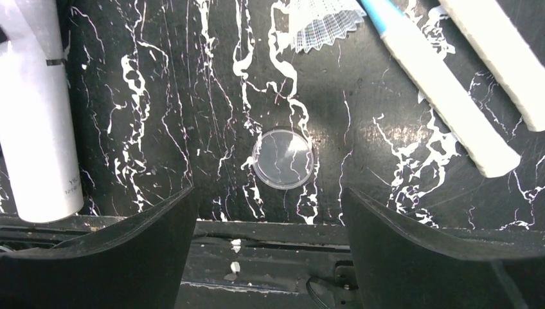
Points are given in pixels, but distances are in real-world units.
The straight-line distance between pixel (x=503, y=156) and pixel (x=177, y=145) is 32.1cm.
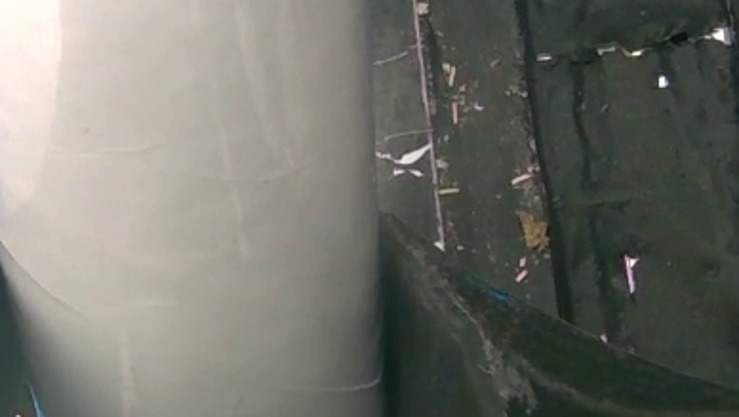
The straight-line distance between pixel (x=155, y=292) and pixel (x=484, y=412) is 3.9cm.
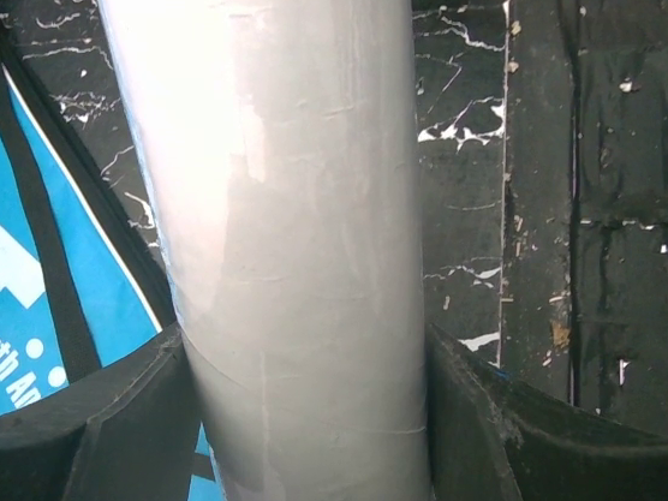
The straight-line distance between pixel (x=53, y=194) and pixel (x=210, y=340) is 29.3cm.
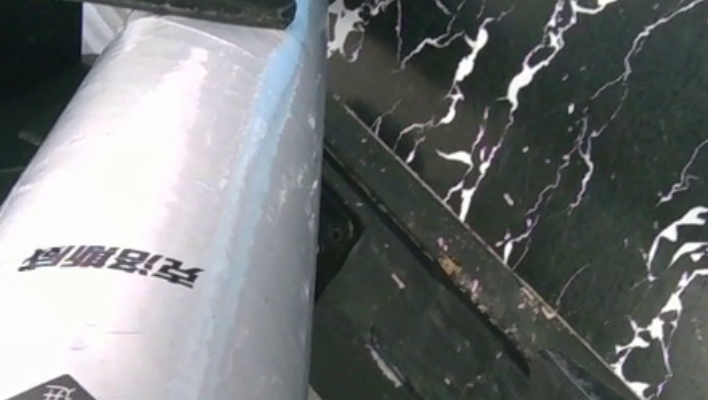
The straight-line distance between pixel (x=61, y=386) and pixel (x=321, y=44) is 16.8cm.
